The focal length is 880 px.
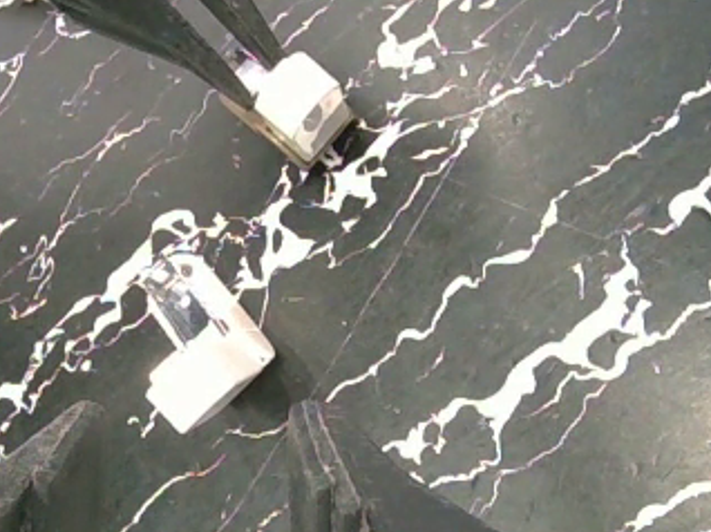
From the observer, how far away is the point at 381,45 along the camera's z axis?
33.7cm

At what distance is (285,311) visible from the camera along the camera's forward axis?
0.32 m

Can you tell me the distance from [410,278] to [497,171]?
1.78 inches

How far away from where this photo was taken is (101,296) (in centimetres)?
35.2

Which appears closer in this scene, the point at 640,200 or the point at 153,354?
the point at 640,200

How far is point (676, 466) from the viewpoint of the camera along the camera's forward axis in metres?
0.25

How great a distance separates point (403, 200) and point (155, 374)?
106 millimetres

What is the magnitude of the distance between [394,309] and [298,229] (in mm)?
51

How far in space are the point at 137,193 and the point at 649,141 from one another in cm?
19.7

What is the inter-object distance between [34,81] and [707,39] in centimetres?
29.0

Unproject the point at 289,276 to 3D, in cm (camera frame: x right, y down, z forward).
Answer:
(-2.4, 0.4, 32.0)

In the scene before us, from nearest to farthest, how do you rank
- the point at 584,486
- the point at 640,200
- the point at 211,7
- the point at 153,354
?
1. the point at 584,486
2. the point at 640,200
3. the point at 211,7
4. the point at 153,354

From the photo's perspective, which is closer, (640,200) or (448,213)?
(640,200)

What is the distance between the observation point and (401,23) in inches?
13.25

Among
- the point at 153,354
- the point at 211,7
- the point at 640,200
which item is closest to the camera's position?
the point at 640,200

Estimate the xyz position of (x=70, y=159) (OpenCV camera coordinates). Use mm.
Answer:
(-128, -48, 385)

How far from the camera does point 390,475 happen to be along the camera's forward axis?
0.349ft

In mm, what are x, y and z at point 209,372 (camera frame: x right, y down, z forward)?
(-49, 36, 290)

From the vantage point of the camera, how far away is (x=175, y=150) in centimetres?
36.2

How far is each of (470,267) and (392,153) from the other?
5.4 centimetres

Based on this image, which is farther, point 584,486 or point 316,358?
point 316,358

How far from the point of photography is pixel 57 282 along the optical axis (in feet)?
1.20

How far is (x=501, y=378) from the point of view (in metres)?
0.28
